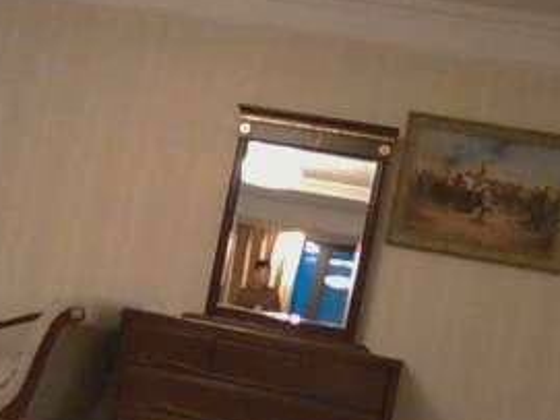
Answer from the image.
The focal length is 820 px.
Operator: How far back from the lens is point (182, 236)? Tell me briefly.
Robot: I'd say 3.73 m.
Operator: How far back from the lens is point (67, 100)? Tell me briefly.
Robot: I'd say 3.91 m.
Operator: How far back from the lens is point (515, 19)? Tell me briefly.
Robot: I'd say 3.67 m.
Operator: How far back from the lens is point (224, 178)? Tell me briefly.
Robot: I'd say 3.74 m.
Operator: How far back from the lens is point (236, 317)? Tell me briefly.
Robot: I'd say 3.61 m.
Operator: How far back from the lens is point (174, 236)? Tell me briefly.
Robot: I'd say 3.73 m.
